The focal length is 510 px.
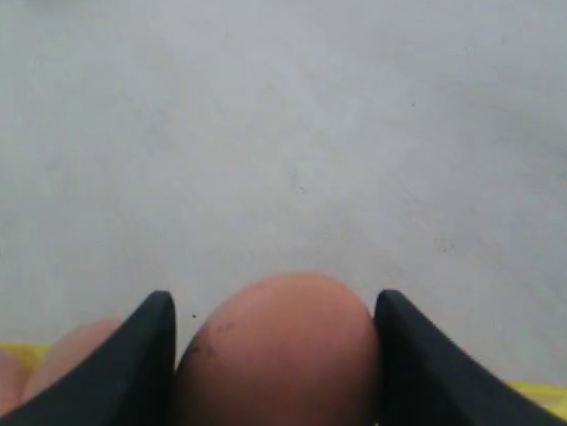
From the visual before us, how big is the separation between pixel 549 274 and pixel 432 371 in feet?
0.434

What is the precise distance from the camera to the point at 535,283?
0.194 metres

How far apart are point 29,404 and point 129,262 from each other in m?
0.182

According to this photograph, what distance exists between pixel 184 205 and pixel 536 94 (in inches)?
7.18

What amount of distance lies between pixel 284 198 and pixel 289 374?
16.6 cm

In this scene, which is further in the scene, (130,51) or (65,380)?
(130,51)

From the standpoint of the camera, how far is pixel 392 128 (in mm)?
262

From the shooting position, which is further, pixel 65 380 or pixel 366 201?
pixel 366 201

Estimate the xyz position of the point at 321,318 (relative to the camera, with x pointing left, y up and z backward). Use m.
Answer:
(-0.007, -0.020, -0.097)

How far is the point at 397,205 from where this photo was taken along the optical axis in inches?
9.10

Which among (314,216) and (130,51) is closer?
(314,216)

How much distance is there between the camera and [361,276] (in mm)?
214

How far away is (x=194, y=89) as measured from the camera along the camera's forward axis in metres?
0.330

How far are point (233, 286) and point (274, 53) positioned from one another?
17.1 cm

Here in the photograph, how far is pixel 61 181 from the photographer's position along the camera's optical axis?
1.005 ft

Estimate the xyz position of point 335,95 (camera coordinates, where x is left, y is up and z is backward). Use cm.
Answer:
(-2.9, 6.6, -28.9)

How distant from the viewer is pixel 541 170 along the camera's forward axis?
22.4cm

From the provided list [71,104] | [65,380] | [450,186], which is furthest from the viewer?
[71,104]

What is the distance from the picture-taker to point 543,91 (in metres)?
0.251

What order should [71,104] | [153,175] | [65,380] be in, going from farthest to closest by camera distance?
[71,104] → [153,175] → [65,380]

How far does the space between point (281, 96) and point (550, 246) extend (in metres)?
0.165

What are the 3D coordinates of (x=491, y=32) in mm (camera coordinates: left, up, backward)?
(-116, 101, -289)

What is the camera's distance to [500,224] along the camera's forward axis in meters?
0.212
